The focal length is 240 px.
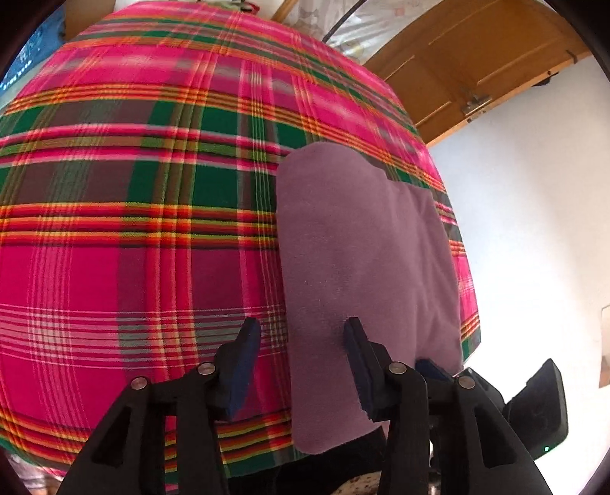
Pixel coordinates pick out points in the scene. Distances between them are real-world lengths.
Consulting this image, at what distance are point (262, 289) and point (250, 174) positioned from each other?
0.093m

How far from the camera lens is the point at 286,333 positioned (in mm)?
153

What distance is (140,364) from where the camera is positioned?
96 mm

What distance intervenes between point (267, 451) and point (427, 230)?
256mm

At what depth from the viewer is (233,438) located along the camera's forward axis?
10.6 cm

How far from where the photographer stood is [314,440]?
0.105 meters

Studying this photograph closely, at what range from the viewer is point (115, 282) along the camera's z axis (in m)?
0.103

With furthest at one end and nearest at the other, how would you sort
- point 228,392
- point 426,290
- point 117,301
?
1. point 426,290
2. point 117,301
3. point 228,392

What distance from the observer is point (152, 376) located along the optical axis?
97mm

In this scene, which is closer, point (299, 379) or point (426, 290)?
point (299, 379)

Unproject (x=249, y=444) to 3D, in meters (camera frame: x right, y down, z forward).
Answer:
(-0.036, 0.125, 0.109)

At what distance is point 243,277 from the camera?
15.1cm

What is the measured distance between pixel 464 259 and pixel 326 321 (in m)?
0.397

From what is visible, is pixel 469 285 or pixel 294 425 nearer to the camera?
pixel 294 425

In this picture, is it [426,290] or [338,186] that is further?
[426,290]

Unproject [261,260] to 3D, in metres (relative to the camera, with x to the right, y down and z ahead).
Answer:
(-0.030, 0.009, 0.162)

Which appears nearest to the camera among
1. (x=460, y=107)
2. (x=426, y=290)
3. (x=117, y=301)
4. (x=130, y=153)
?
(x=117, y=301)

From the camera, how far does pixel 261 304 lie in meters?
0.150

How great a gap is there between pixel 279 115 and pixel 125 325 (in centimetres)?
23.7

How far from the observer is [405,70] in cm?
109.5

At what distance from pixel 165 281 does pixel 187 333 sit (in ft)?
0.110

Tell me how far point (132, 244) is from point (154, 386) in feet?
0.297

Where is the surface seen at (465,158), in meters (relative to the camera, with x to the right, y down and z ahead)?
(0.912, -0.522, 1.049)
